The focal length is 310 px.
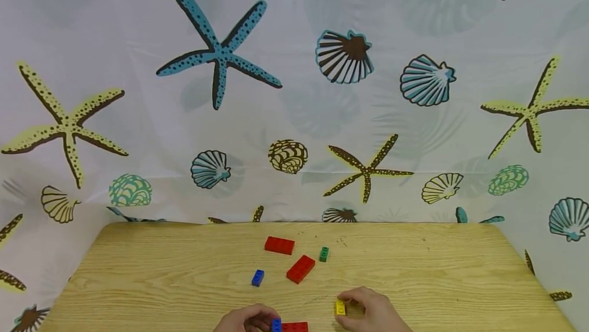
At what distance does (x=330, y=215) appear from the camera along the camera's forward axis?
77.4 cm

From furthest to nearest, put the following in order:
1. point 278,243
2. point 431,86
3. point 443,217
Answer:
point 443,217 → point 278,243 → point 431,86

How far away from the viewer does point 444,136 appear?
617mm

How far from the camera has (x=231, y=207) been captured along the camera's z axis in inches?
29.47

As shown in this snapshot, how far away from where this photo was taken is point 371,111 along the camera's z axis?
574mm

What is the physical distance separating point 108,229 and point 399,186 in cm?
70.2

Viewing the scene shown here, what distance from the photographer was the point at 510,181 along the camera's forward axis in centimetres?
70.3

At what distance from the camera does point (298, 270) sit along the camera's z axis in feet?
2.10

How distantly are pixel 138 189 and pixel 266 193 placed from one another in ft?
0.89

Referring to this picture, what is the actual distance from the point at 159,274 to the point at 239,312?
0.23 meters

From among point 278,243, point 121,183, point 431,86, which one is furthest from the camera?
point 278,243

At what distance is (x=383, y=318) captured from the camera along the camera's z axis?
0.48 m

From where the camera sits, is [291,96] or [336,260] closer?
[291,96]

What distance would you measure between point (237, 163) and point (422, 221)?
1.642ft

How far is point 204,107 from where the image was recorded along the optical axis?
0.58 meters

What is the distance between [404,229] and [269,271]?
0.37 meters

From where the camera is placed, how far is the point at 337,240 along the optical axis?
2.406 feet

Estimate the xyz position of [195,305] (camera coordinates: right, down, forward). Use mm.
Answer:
(-190, 298, 588)

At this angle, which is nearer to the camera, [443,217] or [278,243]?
[278,243]

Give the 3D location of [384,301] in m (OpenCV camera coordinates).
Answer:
(0.150, 0.250, 0.499)

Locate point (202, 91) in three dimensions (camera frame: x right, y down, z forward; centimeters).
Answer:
(-16.2, -14.6, 55.9)

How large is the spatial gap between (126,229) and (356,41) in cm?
68.6
